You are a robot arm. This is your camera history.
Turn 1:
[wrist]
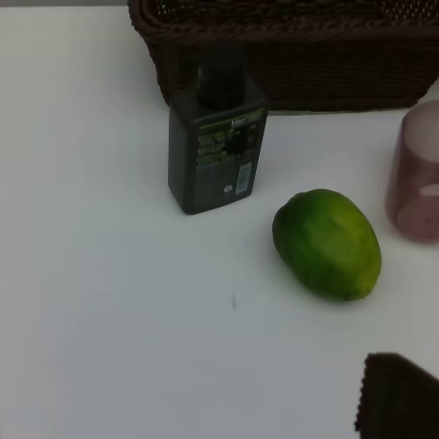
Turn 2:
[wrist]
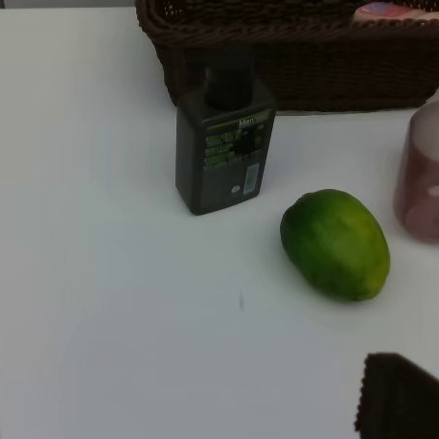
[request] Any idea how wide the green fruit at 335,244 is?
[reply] 5 centimetres, roughly.
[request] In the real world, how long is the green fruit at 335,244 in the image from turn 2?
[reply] Around 7 centimetres long.
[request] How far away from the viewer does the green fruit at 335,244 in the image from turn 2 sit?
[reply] About 33 centimetres from the camera.
